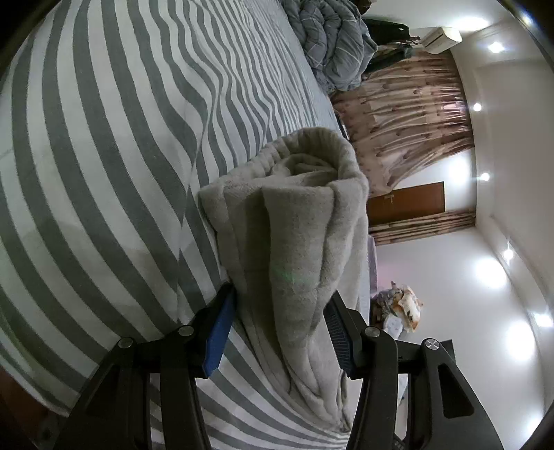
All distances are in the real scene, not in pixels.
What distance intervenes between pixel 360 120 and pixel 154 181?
11.500 ft

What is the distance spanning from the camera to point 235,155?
0.125m

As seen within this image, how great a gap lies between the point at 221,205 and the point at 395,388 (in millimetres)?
96

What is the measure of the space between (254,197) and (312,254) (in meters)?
0.034

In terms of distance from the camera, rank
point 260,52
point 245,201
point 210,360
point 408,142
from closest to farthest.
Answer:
1. point 210,360
2. point 245,201
3. point 260,52
4. point 408,142

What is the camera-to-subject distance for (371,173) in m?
3.240

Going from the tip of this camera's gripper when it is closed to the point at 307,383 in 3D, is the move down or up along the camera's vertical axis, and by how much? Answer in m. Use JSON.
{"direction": "down", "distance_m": 0.060}

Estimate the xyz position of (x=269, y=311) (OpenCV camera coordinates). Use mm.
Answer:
(-4, 40, 105)

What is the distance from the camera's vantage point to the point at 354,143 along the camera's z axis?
9.989 ft

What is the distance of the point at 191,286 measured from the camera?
0.086 metres

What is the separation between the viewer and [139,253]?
0.215ft

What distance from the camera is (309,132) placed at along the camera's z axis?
0.142m

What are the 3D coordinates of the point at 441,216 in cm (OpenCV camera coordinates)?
(310.4, -33.7, 314.0)

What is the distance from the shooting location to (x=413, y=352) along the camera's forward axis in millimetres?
62

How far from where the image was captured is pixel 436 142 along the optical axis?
256.1 centimetres

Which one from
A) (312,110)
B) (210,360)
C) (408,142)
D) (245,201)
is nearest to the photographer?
(210,360)

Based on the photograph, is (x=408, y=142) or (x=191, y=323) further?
(x=408, y=142)

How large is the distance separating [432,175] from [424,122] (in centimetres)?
96.3

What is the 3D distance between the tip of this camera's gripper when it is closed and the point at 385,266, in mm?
3714

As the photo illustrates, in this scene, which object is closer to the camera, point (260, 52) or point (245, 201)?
point (245, 201)

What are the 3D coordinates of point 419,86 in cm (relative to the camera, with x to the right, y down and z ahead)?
(221.2, -229.5, 215.7)

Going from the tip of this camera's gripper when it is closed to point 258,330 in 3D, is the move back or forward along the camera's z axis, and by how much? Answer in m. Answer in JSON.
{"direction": "back", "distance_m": 0.022}

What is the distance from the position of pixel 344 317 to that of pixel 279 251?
4.1 centimetres

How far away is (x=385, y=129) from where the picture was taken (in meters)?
2.750

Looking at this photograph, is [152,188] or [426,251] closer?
[152,188]

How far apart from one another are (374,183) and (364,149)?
64.4 centimetres

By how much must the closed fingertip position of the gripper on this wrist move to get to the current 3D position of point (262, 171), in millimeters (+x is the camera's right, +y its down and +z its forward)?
(-10, -76, 5)
